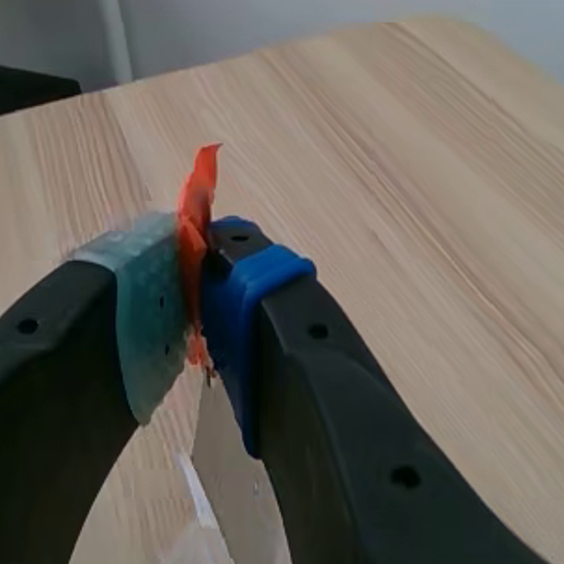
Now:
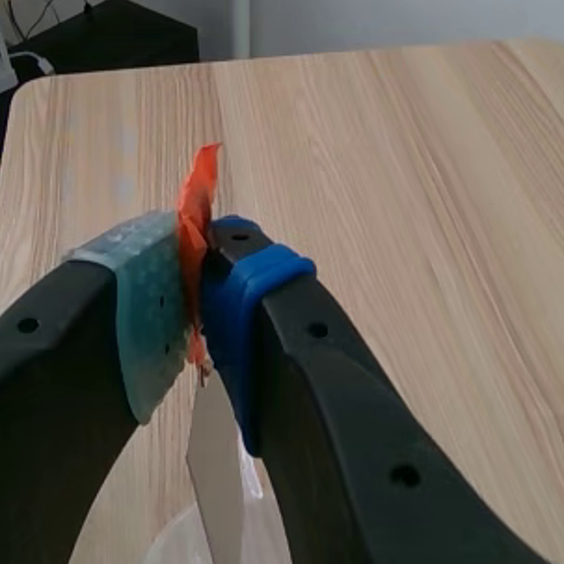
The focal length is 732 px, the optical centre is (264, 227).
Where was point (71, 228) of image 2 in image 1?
out of view
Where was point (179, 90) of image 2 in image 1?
[74, 122]
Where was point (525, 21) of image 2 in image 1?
[402, 7]
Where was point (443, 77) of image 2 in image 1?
[340, 61]
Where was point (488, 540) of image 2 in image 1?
on the gripper
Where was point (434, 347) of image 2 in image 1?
[402, 314]
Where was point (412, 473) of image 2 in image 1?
on the gripper
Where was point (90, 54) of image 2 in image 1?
out of view
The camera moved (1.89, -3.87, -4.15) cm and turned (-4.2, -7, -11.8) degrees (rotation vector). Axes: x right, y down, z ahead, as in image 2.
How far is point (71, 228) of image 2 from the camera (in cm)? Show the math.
Same point in image 1: out of view, so can't triangulate
Estimated depth ≈ 60.4 cm
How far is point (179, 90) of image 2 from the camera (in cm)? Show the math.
Same point in image 1: (74, 122)
Lens distortion: small
Corrected for the turn = (74, 122) rotated by (4.2, 7, 11.8) degrees = (195, 42)
Disparity in y = 42 − 90 = -48 px
Pixels from centre = 42 − 227 = -185 px
Depth = (focal length × move down − pixels from centre × move ahead) ÷ disparity = (732 × (-3.87) − (-185) × (-4.15)) ÷ (-48) = (-2832.84 − 767.75) ÷ (-48) = -3600.59 ÷ (-48) = 75.0 cm
